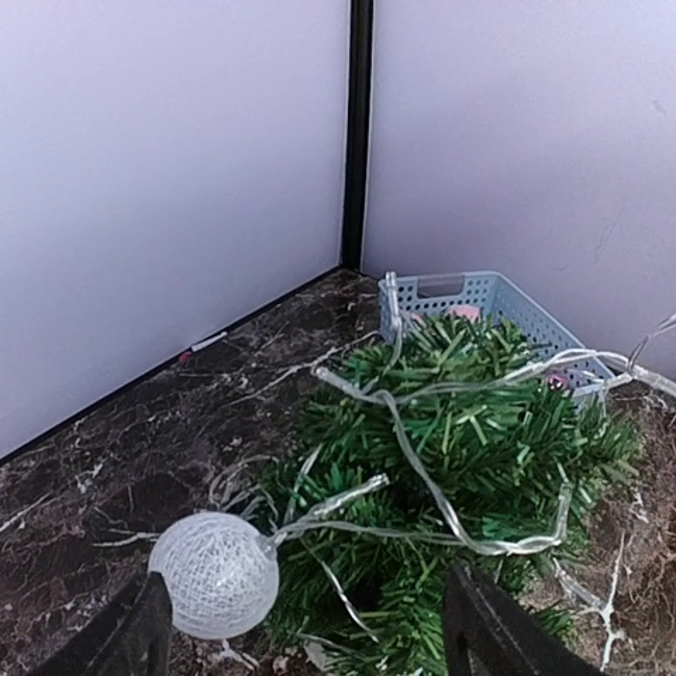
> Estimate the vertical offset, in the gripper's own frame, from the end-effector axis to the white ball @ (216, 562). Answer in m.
0.048 m down
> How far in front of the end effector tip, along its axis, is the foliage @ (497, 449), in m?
0.071 m
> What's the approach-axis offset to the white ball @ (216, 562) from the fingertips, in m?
0.049 m
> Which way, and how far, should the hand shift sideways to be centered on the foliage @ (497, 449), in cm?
7.1 cm right
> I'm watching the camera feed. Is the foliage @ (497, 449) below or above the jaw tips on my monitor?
Above
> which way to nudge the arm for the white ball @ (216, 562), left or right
Left
